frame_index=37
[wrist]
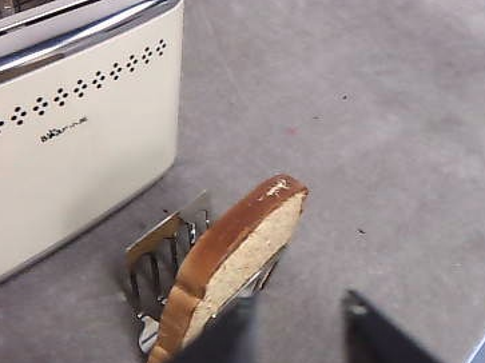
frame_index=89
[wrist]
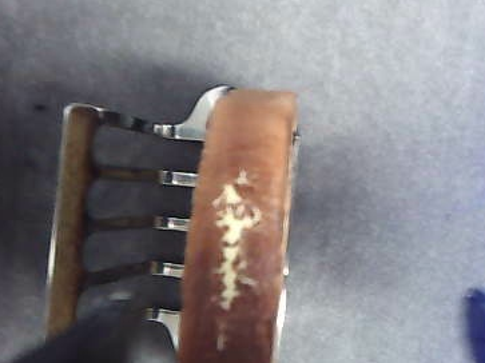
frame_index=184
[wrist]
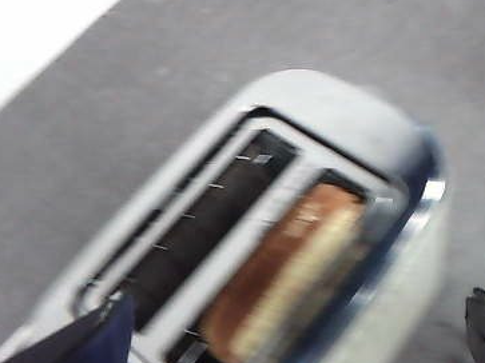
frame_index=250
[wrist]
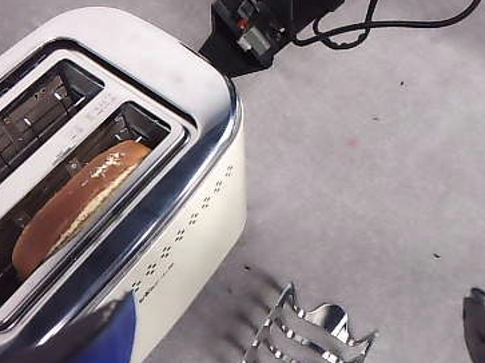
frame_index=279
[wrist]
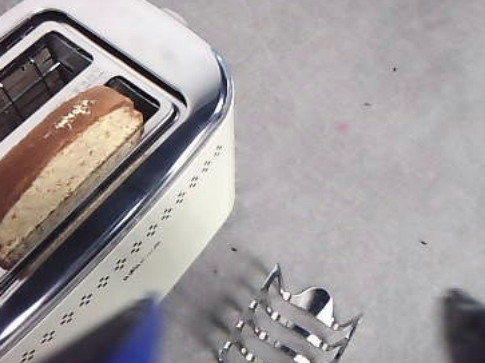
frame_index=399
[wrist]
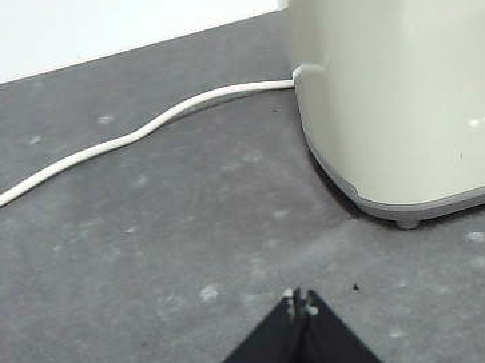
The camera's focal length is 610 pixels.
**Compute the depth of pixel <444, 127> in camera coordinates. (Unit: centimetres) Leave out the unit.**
29.0

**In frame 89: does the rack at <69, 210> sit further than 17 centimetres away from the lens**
Yes

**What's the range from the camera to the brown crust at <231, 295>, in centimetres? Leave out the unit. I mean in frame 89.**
10.8

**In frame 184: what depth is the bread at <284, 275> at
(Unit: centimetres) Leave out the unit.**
28.3

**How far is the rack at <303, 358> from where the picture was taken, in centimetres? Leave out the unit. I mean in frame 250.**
48.2

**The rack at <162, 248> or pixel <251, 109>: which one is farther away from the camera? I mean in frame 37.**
pixel <251, 109>

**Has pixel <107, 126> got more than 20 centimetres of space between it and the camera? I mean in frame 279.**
Yes

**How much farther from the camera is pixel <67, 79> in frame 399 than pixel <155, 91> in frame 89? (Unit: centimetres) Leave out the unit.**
45.6

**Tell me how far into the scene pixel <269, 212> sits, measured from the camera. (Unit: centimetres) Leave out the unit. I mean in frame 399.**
38.7

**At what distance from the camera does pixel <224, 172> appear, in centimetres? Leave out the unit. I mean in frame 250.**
39.0

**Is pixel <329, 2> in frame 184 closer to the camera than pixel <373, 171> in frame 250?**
No

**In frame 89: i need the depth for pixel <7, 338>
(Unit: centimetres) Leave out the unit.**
27.2

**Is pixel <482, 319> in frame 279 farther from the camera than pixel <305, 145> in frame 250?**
No

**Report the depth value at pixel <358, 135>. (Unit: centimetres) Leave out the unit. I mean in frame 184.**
35.8

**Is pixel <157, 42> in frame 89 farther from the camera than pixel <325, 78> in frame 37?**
No

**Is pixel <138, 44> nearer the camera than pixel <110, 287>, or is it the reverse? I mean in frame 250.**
pixel <110, 287>

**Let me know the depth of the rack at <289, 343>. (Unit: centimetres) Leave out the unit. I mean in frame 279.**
48.4

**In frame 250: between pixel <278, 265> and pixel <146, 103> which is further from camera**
pixel <278, 265>

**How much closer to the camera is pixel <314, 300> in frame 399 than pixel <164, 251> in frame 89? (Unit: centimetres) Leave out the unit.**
13.5

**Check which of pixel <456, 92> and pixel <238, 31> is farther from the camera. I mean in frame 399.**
pixel <238, 31>

